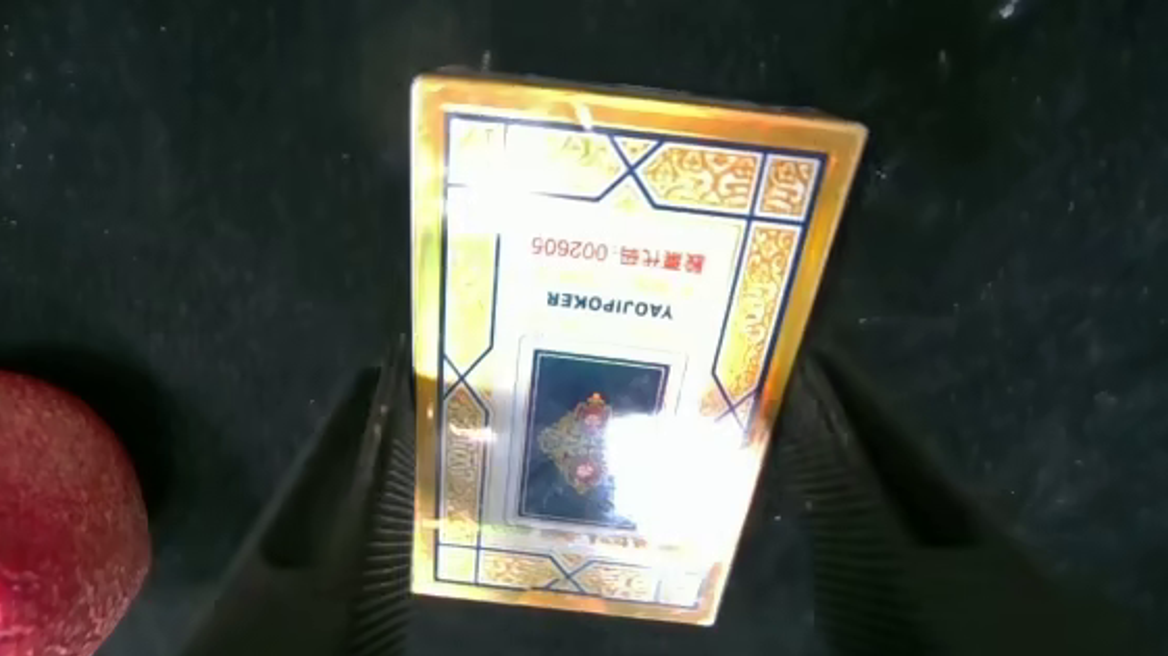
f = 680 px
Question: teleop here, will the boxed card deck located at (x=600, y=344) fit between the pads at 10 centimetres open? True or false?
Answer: True

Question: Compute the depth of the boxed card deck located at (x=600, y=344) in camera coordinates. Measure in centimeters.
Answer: 10.7

